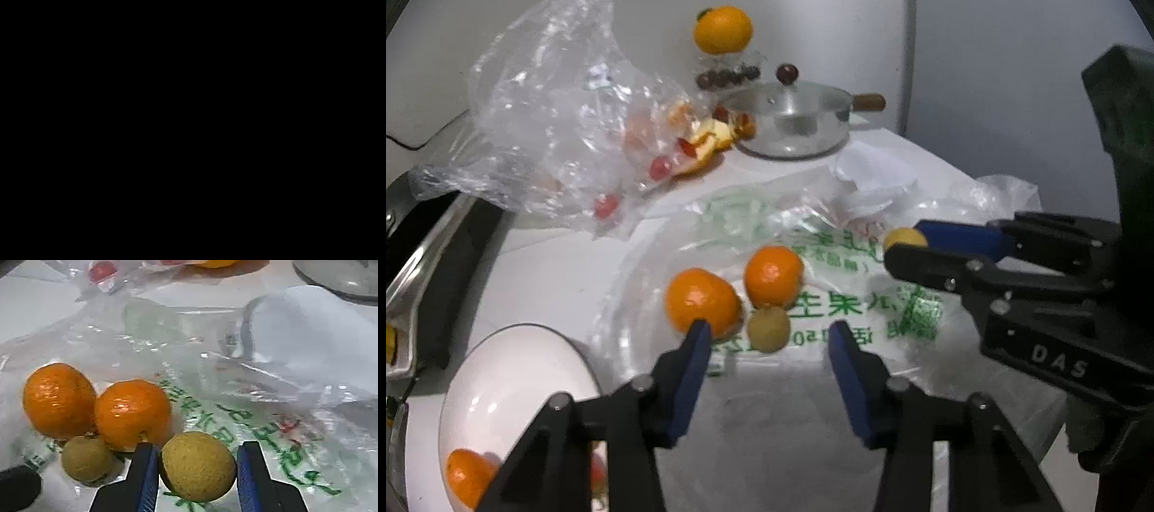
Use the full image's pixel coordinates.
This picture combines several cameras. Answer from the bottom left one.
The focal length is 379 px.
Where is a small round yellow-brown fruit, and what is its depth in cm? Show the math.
Location: (199, 466)
Opposite edges: (197, 431), (197, 503)
Span in pixels = 503 - 431 = 72 px
Actual span ~ 2.3 cm
Depth = focal length * actual span / span in pixels = 379 * 2.3 / 72 = 12.1 cm
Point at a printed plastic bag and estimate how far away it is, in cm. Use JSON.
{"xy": [325, 443], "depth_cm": 17.0}
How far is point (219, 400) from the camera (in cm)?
16.9
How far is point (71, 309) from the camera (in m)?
0.340
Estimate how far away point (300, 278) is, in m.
0.331
